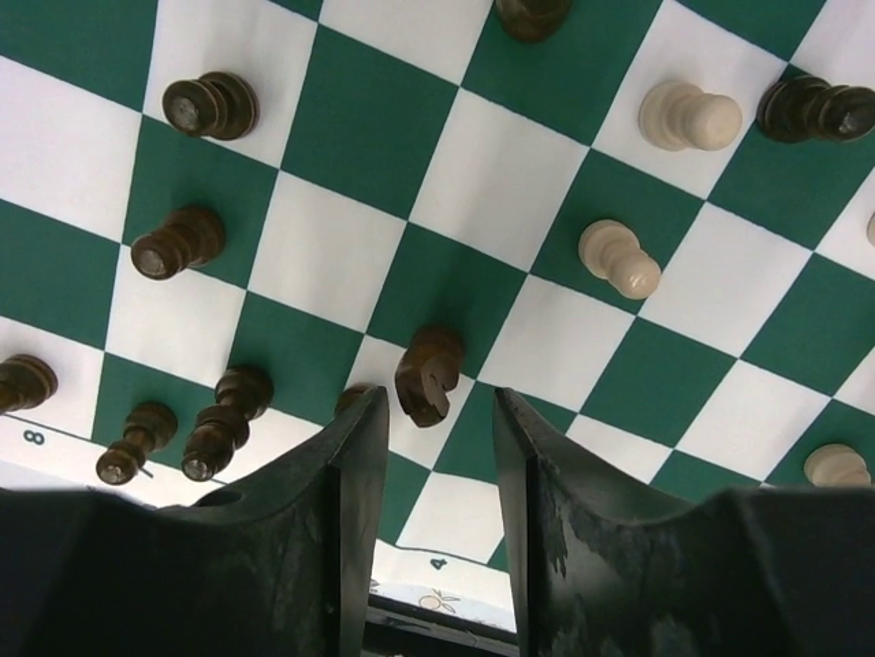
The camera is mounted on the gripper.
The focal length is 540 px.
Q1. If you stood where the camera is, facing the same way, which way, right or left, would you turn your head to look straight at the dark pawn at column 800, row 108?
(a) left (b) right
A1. (b)

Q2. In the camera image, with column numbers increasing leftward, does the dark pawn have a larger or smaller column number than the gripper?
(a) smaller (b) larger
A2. (a)

